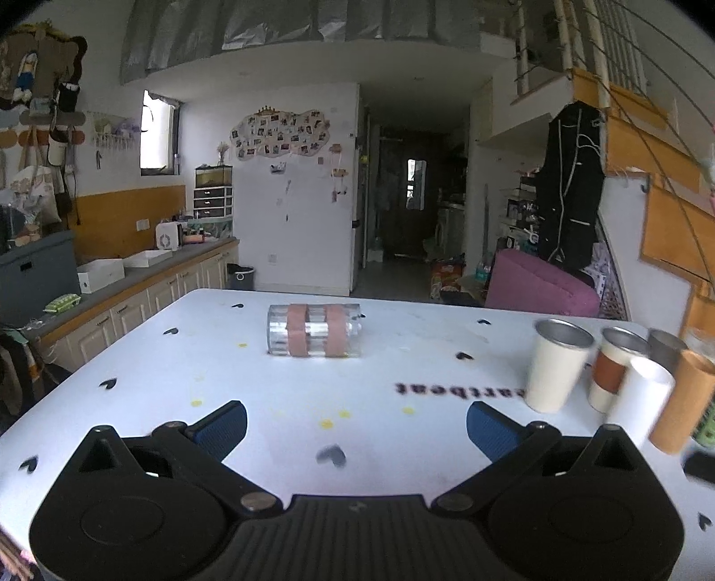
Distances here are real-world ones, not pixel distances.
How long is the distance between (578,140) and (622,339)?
93.4 centimetres

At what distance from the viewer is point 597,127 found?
2.425ft

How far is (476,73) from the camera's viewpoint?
5.548 ft

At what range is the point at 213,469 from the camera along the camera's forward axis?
70mm

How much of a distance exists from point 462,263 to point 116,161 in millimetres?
2951

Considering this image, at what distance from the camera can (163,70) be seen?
4.837 feet

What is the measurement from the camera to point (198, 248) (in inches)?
90.16

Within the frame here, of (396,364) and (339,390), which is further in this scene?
(396,364)

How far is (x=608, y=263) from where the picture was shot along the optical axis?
32.33 inches

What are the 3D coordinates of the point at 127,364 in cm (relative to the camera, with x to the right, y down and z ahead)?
(-34.2, 5.5, 41.1)

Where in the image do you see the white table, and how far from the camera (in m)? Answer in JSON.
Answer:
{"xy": [268, 402], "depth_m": 0.367}

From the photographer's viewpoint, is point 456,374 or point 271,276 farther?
point 271,276

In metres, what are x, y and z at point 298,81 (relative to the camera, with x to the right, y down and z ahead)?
(-0.475, -1.979, 2.130)

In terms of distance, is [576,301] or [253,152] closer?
[576,301]

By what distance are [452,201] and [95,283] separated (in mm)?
3728

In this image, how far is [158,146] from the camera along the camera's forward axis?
2.240 meters

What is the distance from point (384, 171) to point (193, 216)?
266.4 cm

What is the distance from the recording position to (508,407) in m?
0.370
